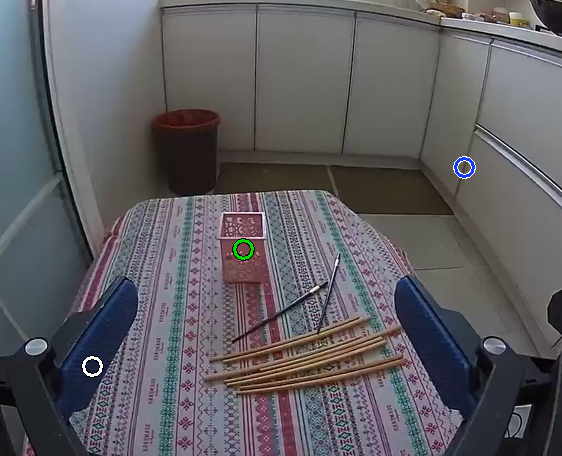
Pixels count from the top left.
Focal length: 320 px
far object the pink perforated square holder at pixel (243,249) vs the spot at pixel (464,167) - the spot at pixel (464,167)
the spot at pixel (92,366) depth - 8.2 centimeters
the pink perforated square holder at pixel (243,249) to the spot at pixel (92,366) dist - 43.0 centimeters
